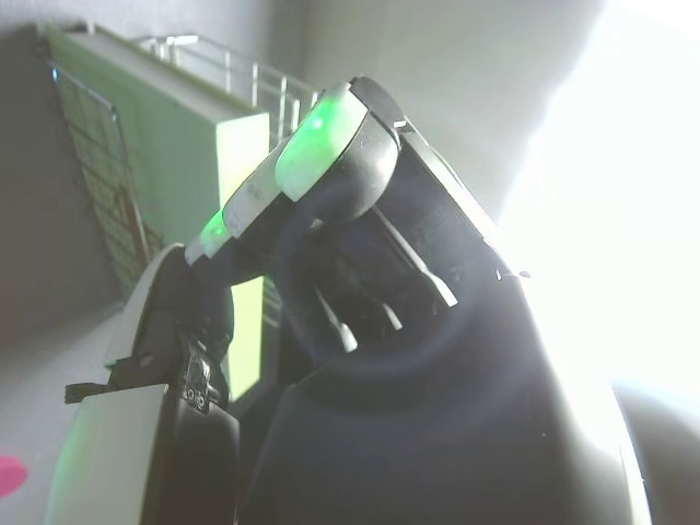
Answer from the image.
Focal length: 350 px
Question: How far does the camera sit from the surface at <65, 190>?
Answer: 254 millimetres

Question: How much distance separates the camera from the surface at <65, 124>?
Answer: 232 millimetres

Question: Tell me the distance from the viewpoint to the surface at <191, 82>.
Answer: 173 millimetres

